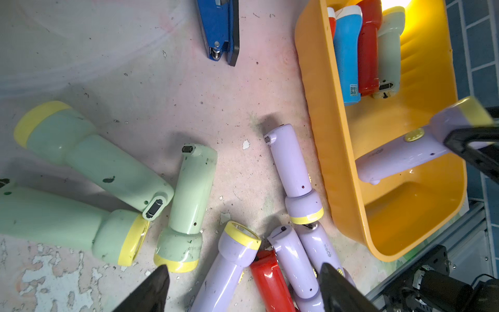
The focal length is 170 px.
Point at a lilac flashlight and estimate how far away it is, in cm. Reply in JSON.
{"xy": [304, 205], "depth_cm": 21.8}
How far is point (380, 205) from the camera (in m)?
0.317
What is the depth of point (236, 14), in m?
0.189
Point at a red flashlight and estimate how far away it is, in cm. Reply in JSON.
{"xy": [266, 271], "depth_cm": 21.1}
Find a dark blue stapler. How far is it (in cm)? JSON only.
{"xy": [219, 12], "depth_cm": 19.1}
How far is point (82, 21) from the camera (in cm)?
17.3
